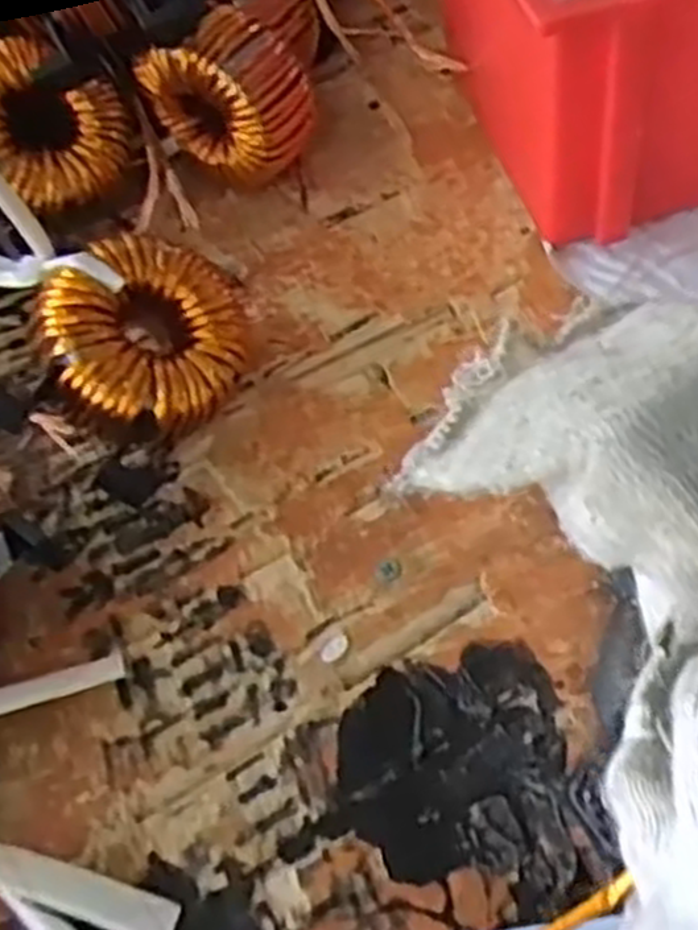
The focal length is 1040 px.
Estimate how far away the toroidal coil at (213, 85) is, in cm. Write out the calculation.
Opposite edges: (201, 21), (300, 159)
Actual size: about 7.2 cm
Apparent size = sqrt((300 - 201)^2 + (159 - 21)^2) = 170 px
Depth = focal length * actual size / apparent size = 1040 * 7.2 / 170 = 44.0 cm
